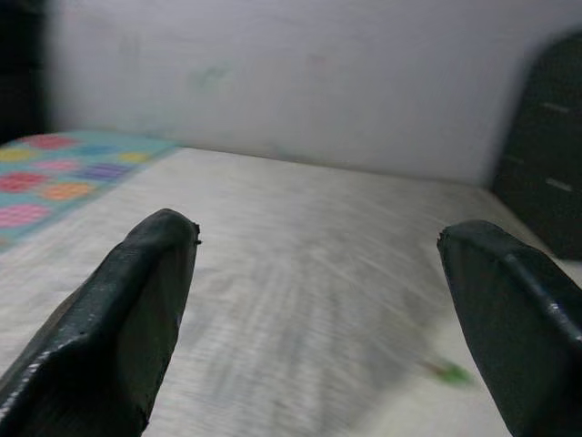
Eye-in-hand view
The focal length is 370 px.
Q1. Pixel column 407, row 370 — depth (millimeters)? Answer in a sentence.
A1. The camera sees pixel column 407, row 370 at a depth of 550 millimeters.

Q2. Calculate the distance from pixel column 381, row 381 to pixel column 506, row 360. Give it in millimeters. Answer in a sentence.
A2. The direct distance between pixel column 381, row 381 and pixel column 506, row 360 works out to 501 millimeters.

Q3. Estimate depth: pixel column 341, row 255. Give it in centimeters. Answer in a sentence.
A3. Pixel column 341, row 255 lies at roughly 82.0 centimeters from the camera.

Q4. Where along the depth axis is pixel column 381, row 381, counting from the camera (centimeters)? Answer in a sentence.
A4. In camera coordinates, pixel column 381, row 381 has a depth of 52.5 centimeters.

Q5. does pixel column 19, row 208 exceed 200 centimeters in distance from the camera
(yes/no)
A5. no

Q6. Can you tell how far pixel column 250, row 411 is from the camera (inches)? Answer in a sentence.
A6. The distance from the camera to pixel column 250, row 411 is 18.0 inches.

